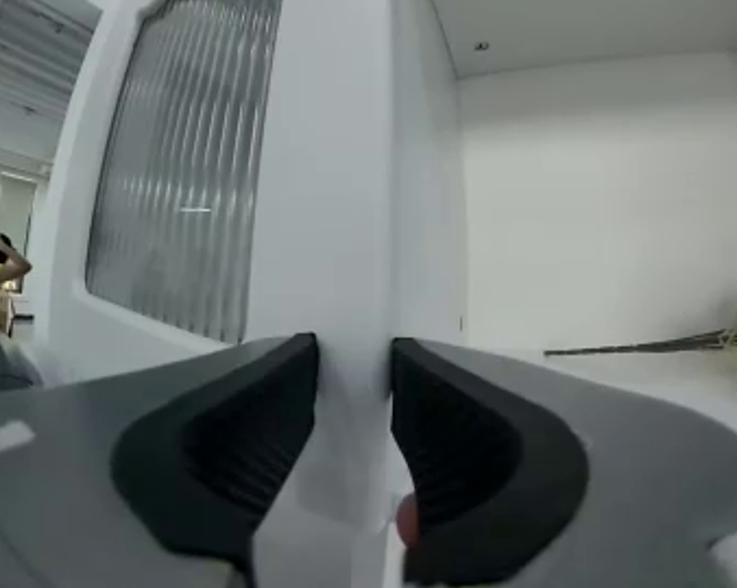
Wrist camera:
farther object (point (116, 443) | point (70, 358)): Point (70, 358)
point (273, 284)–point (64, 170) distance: 22.8 centimetres
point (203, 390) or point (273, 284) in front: Point (203, 390)
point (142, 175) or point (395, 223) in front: Point (395, 223)
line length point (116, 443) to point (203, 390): 2.5 centimetres
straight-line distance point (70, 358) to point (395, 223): 25.1 centimetres
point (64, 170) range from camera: 19.0 centimetres
